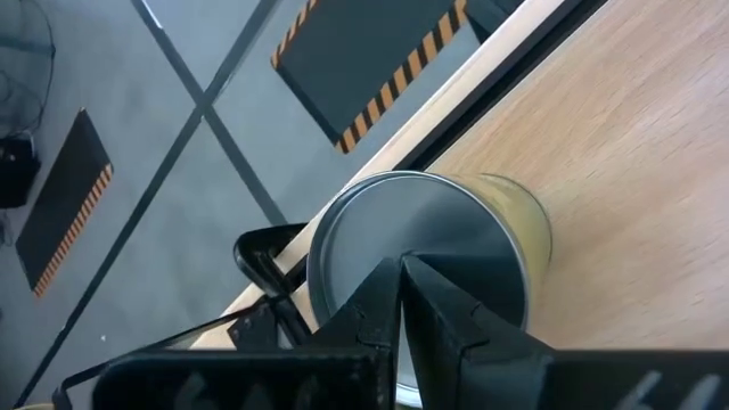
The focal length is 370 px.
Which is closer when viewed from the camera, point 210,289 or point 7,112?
point 210,289

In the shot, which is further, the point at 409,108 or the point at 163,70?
the point at 163,70

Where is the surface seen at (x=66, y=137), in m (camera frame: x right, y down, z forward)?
(-1.749, -0.414, 2.118)

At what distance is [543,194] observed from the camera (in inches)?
6.88

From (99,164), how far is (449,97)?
7.496 ft

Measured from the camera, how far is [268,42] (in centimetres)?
134.9

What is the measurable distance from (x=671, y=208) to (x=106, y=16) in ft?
7.89

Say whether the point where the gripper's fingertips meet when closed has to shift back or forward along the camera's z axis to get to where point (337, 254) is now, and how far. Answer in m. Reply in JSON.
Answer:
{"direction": "forward", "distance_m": 0.020}

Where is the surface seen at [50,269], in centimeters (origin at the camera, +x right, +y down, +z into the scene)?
(-202.5, 38.9, 232.8)

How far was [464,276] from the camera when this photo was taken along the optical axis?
0.376 ft

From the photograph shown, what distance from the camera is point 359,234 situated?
0.13m

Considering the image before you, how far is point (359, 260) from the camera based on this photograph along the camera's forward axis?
12.7cm

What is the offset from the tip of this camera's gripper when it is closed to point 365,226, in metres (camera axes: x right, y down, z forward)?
(-0.011, -0.013, 0.016)

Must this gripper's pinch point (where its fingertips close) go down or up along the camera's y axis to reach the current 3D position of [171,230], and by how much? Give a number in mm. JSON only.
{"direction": "down", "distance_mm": 84}

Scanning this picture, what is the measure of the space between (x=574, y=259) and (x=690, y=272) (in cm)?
4.2

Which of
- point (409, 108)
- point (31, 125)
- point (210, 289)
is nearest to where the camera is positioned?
point (409, 108)

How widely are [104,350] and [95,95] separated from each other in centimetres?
142.4

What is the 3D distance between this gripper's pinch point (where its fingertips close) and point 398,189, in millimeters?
28

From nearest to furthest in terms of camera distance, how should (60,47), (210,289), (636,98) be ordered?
(636,98) → (210,289) → (60,47)

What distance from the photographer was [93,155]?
1.98m

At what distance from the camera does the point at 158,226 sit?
5.719 feet

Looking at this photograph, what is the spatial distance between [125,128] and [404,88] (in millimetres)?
1494

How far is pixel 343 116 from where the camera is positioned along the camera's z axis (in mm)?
1208

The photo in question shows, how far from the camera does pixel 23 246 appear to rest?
8.196 feet

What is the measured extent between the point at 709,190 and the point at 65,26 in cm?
280.0

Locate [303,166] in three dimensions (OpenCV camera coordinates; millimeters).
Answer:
(-226, -147, 1300)

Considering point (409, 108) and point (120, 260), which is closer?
point (409, 108)
